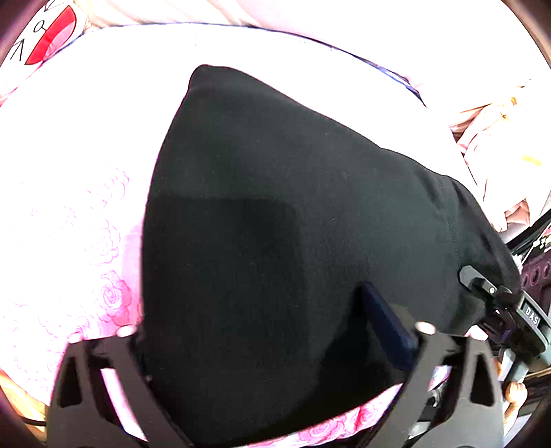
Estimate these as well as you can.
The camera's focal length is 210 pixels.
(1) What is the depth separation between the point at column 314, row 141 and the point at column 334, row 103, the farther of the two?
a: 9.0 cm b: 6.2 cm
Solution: a
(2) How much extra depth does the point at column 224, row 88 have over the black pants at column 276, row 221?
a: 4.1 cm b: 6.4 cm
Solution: a
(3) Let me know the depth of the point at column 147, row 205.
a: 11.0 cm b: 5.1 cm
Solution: a
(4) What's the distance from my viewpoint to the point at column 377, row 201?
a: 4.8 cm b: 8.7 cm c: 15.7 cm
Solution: c
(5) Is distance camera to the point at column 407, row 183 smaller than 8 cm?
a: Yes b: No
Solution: b
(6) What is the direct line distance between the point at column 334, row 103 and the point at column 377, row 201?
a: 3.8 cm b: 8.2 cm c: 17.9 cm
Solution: c
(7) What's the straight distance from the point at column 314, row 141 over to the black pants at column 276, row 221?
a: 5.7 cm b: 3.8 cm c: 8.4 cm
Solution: c
